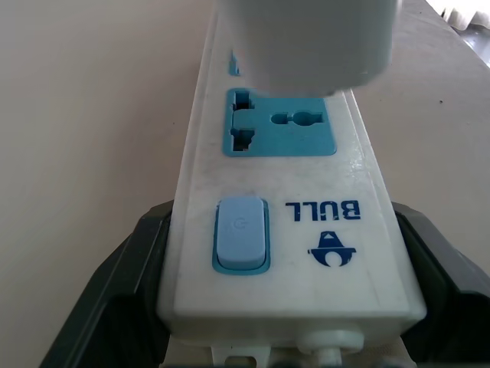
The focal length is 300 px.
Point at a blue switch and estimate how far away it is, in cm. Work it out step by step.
Location: (240, 253)
Endpoints: (241, 196), (241, 274)
Span in pixels = 274 − 196 = 78 px
Actual span ≈ 1.8 cm
Depth = focal length × actual span / span in pixels = 300 × 1.8 / 78 = 6.9 cm
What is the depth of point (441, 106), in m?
0.15
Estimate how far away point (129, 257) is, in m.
0.07
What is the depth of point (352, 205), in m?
0.07
